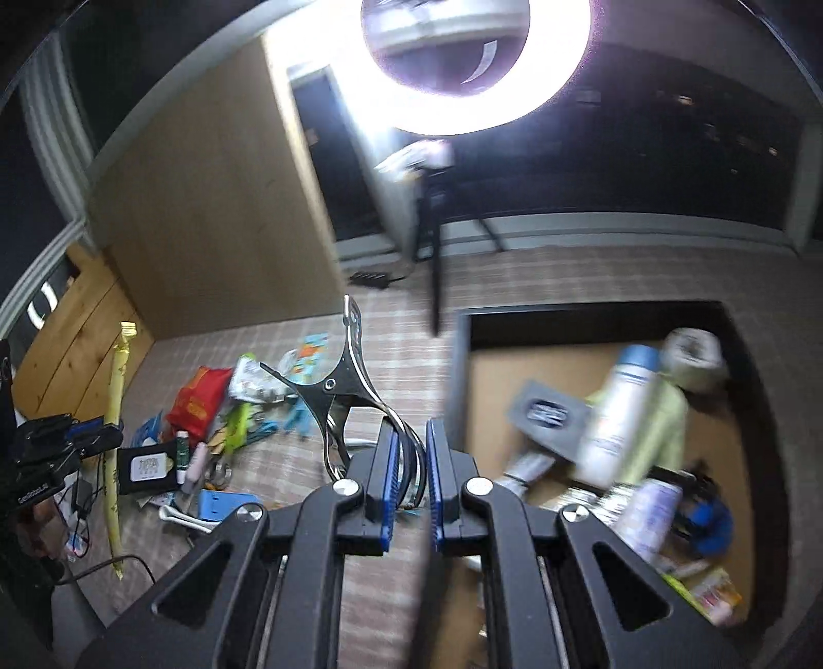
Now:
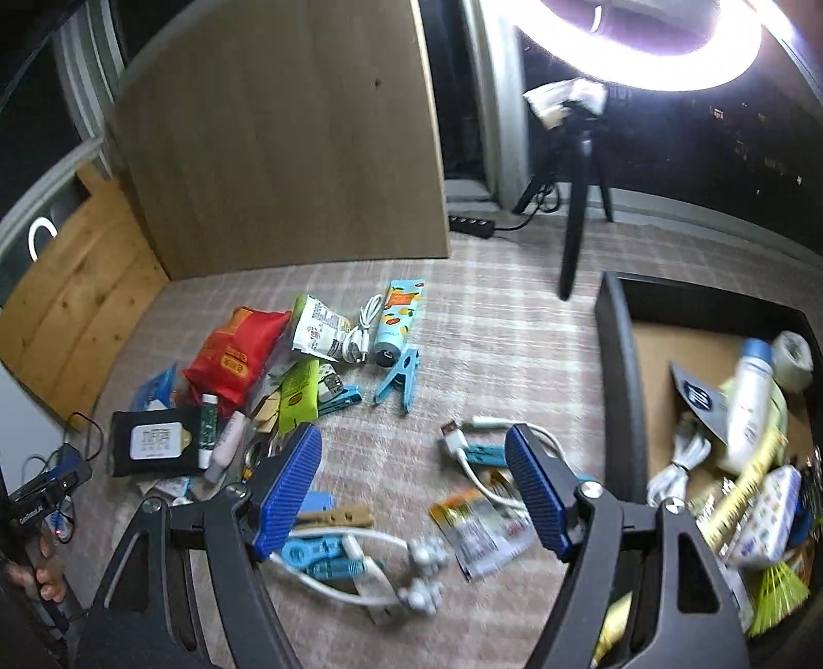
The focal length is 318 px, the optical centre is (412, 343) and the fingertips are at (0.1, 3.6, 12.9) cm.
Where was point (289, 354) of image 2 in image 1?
[230, 400]
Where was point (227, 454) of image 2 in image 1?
[196, 472]
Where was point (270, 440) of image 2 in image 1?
[220, 460]
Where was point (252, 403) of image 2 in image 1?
[209, 435]
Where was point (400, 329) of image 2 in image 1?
[304, 376]
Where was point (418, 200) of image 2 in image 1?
[316, 270]
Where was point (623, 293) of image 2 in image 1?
[467, 328]
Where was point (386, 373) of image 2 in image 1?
[293, 410]
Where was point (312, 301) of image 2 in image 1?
[245, 360]
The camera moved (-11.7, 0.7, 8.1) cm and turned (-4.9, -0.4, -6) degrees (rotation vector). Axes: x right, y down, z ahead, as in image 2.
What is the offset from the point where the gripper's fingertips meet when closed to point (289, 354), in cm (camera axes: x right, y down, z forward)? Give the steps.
Match in image 1: (230, 400)
Lens distortion: too large to triangulate
Depth ~ 26.8 cm
Right of the camera ~ -10.9 cm
Down from the camera ~ 1.0 cm
From the fingertips = (right, down, depth) - fingertips = (-10.9, 1.0, 26.8) - (0.1, 3.6, 12.9) = (-11.0, -2.6, 13.9) cm
Between the fingers? no
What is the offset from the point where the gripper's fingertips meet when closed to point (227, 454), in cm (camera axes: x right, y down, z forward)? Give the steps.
Match in image 1: (196, 472)
Lens distortion: too large to triangulate
Depth ~ 23.3 cm
Right of the camera ~ -16.3 cm
Down from the camera ~ 9.8 cm
From the fingertips = (right, down, depth) - fingertips = (-16.3, 9.8, 23.3) - (0.1, 3.6, 12.9) = (-16.4, 6.2, 10.4) cm
Between the fingers? no
